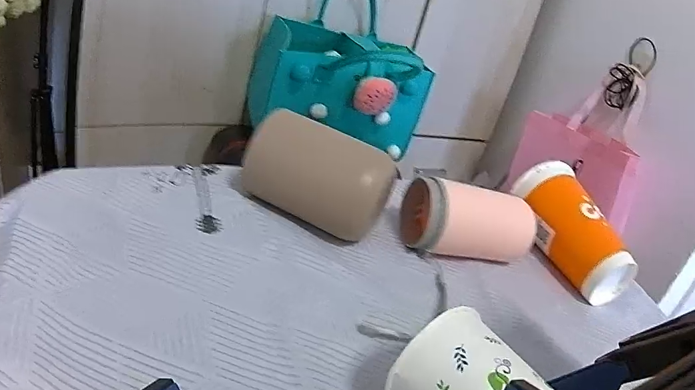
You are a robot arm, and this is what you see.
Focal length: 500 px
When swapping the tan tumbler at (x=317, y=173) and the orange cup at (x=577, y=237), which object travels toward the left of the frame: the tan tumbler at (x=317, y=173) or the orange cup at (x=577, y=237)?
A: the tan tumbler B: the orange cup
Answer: B: the orange cup
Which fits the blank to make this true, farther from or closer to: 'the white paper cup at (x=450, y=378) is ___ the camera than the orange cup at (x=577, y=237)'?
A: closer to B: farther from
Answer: A: closer to
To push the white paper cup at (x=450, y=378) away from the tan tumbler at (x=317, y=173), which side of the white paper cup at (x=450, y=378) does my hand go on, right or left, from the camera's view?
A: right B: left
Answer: B: left
